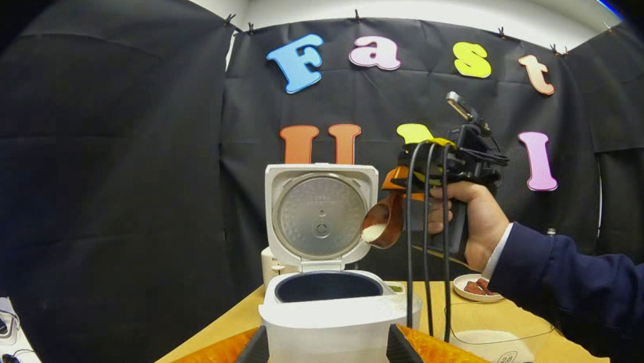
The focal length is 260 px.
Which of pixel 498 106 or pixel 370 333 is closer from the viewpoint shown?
pixel 370 333

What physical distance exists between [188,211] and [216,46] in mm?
834

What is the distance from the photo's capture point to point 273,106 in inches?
39.71

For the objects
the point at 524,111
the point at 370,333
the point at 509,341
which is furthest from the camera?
the point at 524,111

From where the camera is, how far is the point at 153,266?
0.681 m

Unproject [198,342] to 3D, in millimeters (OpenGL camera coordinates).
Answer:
(-260, -352, -373)

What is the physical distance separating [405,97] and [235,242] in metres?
0.936

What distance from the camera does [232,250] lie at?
3.126 ft

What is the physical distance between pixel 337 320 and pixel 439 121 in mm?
900

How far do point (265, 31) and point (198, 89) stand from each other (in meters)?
0.498

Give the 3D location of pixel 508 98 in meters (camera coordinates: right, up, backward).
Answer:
(0.762, 0.437, -0.814)

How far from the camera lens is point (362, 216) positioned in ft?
1.698

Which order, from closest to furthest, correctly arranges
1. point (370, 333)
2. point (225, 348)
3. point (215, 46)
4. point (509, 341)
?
1. point (225, 348)
2. point (370, 333)
3. point (509, 341)
4. point (215, 46)

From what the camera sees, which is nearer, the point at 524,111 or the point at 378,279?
the point at 378,279

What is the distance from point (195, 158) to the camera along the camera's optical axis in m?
0.875

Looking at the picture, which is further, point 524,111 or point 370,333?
point 524,111

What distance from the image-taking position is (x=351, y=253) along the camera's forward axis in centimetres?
52.7

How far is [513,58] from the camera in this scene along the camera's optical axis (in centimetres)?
80.8

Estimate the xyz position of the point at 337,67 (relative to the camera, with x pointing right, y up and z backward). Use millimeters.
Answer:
(55, 550, -983)

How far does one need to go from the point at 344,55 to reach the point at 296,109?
348 mm

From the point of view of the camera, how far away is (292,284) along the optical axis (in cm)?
45.7

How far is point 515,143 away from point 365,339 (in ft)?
3.263

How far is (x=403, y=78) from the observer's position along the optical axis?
36.70 inches
